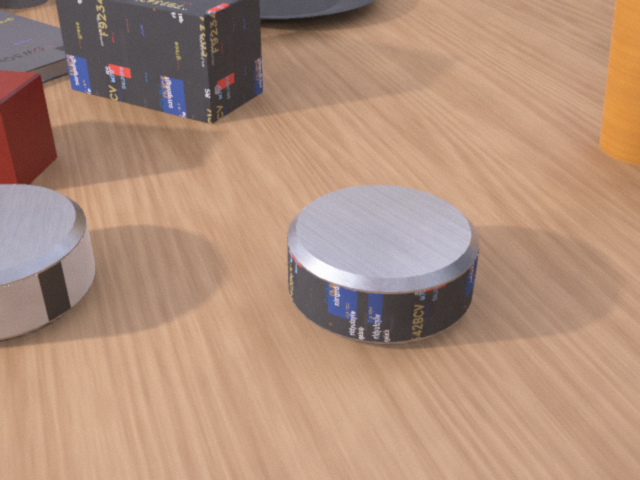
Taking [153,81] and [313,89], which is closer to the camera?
[153,81]

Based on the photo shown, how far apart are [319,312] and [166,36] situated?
0.832 ft

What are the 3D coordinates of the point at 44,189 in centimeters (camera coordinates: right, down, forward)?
(-13.2, -2.4, 36.9)

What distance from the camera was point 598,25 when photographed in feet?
2.276

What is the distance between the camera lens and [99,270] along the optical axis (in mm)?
373

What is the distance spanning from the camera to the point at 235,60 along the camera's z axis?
0.518 meters

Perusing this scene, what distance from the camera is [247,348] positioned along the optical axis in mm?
326

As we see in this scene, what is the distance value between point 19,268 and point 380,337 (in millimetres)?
151

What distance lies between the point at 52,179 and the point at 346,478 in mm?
272

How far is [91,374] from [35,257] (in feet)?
0.178

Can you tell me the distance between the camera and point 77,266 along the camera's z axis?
34.0 cm

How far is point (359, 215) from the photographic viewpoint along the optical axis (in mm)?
349

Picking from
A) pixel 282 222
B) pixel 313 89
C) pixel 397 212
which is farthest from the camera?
pixel 313 89

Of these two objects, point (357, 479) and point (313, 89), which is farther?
point (313, 89)

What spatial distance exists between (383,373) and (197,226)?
0.472 feet

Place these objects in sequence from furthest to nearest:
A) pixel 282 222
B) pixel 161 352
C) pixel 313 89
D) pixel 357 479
pixel 313 89 → pixel 282 222 → pixel 161 352 → pixel 357 479

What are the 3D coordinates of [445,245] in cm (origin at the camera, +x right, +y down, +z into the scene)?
(5.3, 0.2, 32.9)

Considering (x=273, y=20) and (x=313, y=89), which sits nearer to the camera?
(x=313, y=89)

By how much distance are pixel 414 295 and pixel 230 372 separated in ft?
0.265

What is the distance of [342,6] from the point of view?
0.703 m

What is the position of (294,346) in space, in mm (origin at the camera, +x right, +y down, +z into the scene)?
(-11, 45, 327)

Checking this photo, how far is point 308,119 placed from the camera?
1.711 ft

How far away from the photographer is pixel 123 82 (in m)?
0.535
